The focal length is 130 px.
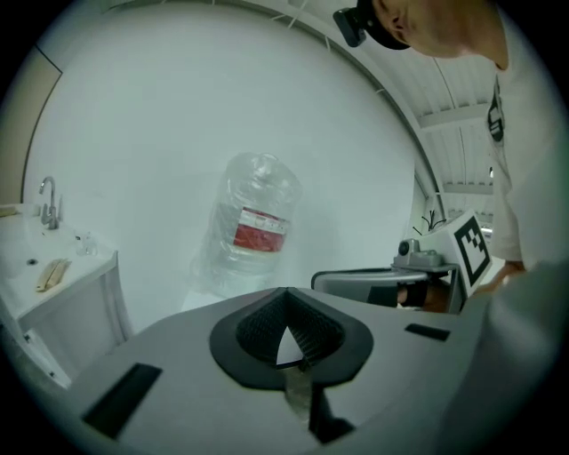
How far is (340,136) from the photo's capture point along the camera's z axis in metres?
0.719

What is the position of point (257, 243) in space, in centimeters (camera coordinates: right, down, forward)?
(-7.2, 4.4, 34.2)

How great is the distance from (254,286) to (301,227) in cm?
38.9

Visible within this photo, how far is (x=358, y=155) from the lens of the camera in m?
0.791

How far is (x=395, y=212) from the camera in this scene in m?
1.048

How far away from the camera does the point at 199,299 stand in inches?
13.57

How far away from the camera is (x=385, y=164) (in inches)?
36.60

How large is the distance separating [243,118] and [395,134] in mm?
1492

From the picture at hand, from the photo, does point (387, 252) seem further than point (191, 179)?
Yes

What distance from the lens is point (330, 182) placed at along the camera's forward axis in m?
0.720

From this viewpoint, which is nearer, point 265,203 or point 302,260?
point 265,203

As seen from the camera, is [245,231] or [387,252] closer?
[245,231]

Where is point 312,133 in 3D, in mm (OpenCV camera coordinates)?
(149, -508, 643)

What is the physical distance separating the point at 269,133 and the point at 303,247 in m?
0.591

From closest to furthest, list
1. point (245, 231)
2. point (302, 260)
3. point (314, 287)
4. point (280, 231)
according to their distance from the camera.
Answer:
point (314, 287) → point (245, 231) → point (280, 231) → point (302, 260)

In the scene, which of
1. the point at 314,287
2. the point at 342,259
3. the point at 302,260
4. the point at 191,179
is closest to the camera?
the point at 314,287

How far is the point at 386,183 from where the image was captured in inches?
37.40

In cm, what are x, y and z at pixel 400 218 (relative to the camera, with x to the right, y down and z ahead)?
(116.2, -8.1, 110.9)

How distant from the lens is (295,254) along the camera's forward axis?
0.679m

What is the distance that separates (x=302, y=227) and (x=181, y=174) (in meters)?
0.597

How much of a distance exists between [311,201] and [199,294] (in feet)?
2.069

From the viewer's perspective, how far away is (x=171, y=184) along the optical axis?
1.414ft

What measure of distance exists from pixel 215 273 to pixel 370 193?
1.037m
